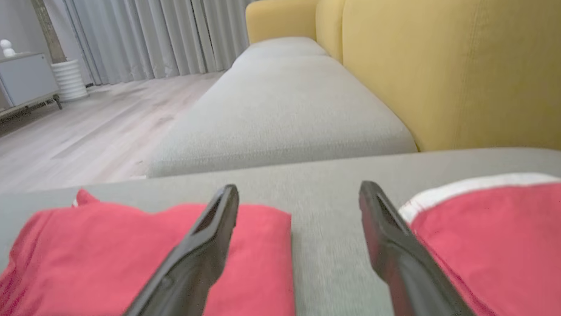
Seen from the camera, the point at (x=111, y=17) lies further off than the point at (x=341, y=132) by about 2789 millimeters.
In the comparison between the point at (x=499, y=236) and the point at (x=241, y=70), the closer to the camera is the point at (x=499, y=236).
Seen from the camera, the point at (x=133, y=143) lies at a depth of 1694 millimeters.
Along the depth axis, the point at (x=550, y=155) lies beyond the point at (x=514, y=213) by 182 millimeters.
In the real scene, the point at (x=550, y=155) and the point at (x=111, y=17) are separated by 4024 millimeters, point to point.
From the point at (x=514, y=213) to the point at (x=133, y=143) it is 1782 millimeters.
